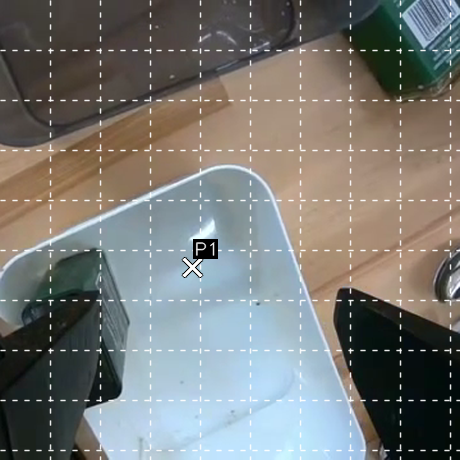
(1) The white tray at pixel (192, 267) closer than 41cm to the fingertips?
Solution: Yes
